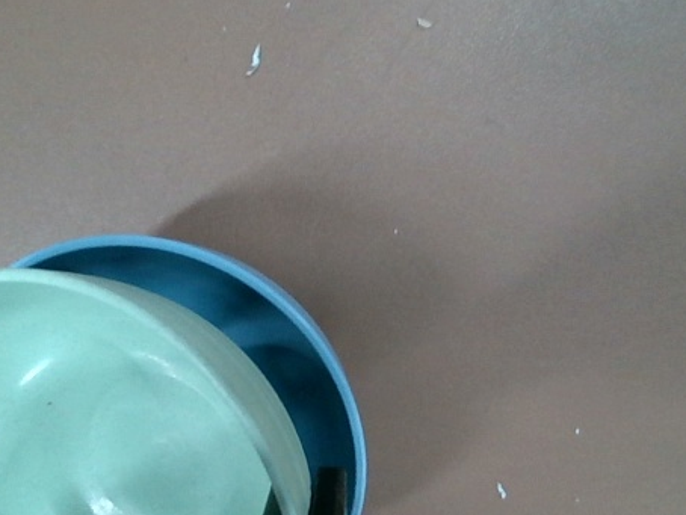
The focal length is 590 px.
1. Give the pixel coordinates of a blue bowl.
(298, 361)
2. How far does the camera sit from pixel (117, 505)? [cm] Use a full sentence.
From the viewpoint of this photo, pixel (117, 505) is 18.9 centimetres away.
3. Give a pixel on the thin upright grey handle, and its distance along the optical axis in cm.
I can't see the thin upright grey handle here.
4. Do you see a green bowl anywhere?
Yep.
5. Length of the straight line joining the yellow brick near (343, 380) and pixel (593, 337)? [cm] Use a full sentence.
This image doesn't seem to have a yellow brick in it.
